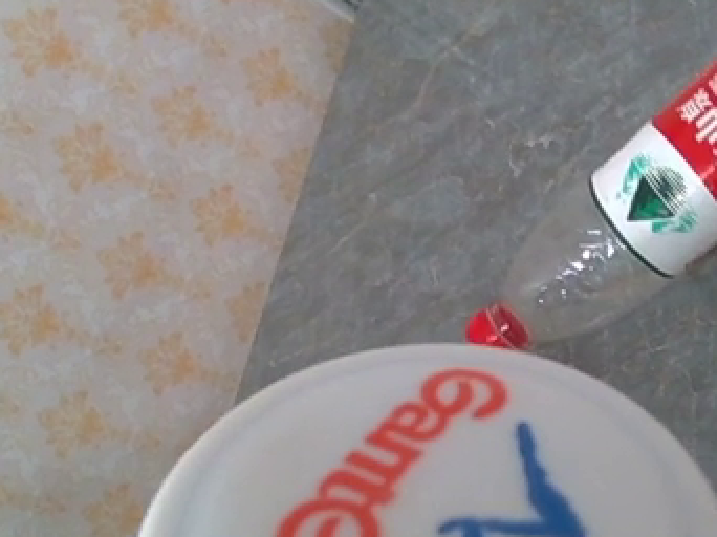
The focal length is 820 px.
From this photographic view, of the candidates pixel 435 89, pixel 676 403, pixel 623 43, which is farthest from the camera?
pixel 435 89

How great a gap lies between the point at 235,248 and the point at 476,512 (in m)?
0.737

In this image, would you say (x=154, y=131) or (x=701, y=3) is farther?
(x=154, y=131)

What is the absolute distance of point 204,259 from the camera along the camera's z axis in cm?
77.7

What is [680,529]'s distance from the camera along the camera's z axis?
0.065 meters

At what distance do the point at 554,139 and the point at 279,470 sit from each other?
437mm

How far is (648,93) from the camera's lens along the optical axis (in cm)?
43.3

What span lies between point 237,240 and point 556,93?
0.386 metres

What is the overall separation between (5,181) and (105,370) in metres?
0.172

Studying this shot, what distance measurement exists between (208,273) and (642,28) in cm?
46.0

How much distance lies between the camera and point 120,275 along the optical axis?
73.6 centimetres

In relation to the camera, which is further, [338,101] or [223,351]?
[223,351]

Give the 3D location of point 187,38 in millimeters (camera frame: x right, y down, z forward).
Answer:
(-149, -202, 770)

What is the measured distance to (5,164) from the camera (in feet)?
2.261

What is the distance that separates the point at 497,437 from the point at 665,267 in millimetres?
289

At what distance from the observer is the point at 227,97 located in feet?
2.591

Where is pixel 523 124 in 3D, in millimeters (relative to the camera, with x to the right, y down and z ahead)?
(103, -89, 513)

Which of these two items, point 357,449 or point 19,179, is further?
point 19,179

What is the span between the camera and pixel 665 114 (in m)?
0.335

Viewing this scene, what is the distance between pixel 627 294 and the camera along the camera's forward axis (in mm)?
357

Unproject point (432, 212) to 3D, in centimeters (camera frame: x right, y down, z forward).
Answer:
(5.1, -3.7, 55.9)

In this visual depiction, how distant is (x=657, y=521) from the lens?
0.066 meters

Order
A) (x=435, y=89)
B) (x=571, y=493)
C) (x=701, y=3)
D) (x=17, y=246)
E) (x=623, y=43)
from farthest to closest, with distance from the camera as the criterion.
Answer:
(x=17, y=246), (x=435, y=89), (x=623, y=43), (x=701, y=3), (x=571, y=493)
